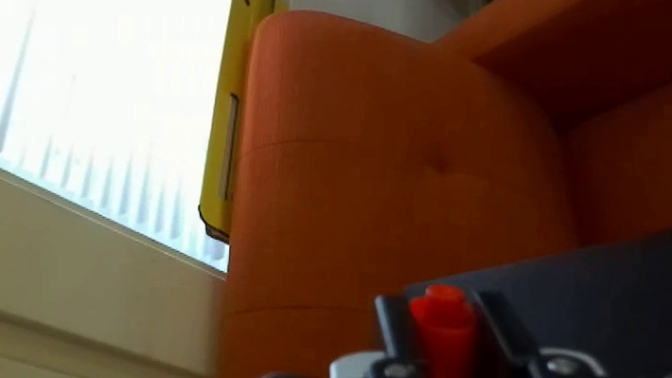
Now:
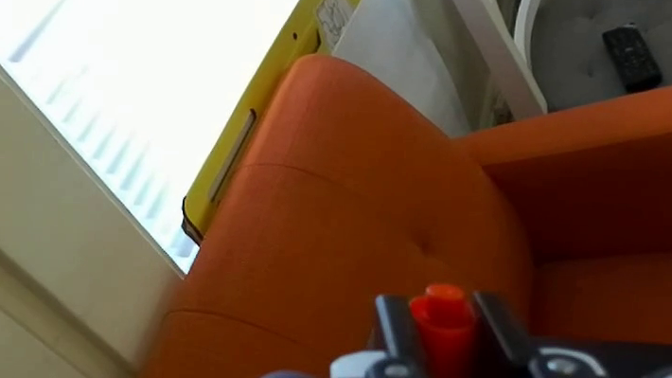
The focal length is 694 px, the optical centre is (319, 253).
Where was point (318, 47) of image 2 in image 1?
[274, 3]
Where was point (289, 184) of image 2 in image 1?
[289, 159]
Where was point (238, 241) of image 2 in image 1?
[260, 231]
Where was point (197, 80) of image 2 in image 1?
[169, 88]
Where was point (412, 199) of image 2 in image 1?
[412, 125]
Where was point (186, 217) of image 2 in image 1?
[207, 223]
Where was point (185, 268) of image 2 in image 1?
[223, 270]
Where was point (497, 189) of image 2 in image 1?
[495, 76]
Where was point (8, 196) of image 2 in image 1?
[41, 276]
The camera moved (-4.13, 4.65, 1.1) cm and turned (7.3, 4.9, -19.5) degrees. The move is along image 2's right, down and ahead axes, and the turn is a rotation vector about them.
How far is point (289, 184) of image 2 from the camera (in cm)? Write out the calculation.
Match in image 1: (289, 159)
Lens distortion: small
Corrected for the turn = (289, 159) rotated by (-7.3, -4.9, 19.5) degrees = (249, 231)
Disparity in y = 231 - 184 = 47 px
Pixels from centre = 231 - 253 = -22 px
Depth = (focal length * move down - pixels from centre * move ahead) / disparity = (694 * 4.65 - (-22) * 1.1) / 47 = (3227.1 - (-24.2)) / 47 = 3251.3 / 47 = 69.2 cm
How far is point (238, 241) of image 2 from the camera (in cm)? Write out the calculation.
Match in image 1: (260, 231)
Lens distortion: small
Corrected for the turn = (260, 231) rotated by (-7.3, -4.9, 19.5) degrees = (196, 289)
Disparity in y = 289 - 241 = 48 px
Pixels from centre = 289 - 253 = 36 px
Depth = (focal length * move down - pixels from centre * move ahead) / disparity = (694 * 4.65 - 36 * 1.1) / 48 = (3227.1 - 39.6) / 48 = 3187.5 / 48 = 66.4 cm
